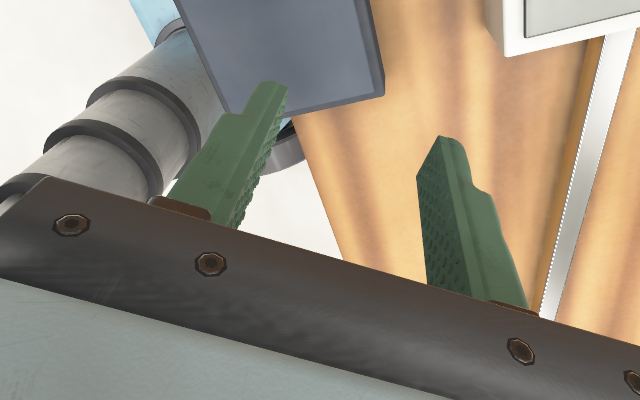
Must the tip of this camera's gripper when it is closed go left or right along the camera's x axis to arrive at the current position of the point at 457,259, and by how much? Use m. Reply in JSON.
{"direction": "right", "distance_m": 0.021}

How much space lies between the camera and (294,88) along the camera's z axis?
9.30 inches

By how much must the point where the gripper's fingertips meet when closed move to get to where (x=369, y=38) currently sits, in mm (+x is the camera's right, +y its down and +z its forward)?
(13, -62, 66)

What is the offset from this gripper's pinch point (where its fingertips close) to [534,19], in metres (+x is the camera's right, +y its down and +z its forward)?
(0.081, -0.055, 0.028)

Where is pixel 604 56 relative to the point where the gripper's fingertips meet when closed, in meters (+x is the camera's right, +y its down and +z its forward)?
(0.139, -0.052, 0.066)

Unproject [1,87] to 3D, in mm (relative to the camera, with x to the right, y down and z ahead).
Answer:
(-1026, -362, 1303)

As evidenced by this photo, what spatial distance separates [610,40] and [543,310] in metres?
0.23

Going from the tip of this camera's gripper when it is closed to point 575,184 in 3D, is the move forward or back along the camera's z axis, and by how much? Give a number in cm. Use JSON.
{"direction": "forward", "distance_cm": 11.6}

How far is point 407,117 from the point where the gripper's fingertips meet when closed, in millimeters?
133

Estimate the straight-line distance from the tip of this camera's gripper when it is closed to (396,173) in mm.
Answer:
156

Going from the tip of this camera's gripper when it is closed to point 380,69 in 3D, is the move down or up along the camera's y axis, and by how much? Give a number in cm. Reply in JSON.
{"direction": "up", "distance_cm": 4.9}

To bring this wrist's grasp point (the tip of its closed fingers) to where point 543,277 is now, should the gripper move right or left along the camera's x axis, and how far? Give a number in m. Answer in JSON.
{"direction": "right", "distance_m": 0.168}

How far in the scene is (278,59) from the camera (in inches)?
8.93

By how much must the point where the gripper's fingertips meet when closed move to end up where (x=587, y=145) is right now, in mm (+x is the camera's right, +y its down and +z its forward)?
(151, -9, 98)

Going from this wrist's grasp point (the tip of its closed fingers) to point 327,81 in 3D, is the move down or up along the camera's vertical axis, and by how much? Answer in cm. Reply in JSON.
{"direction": "up", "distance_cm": 4.3}

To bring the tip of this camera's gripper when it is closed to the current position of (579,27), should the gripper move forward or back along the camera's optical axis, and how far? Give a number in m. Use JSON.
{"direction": "forward", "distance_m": 0.030}

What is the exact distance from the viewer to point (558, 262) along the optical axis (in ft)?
1.01

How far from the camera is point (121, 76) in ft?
1.78
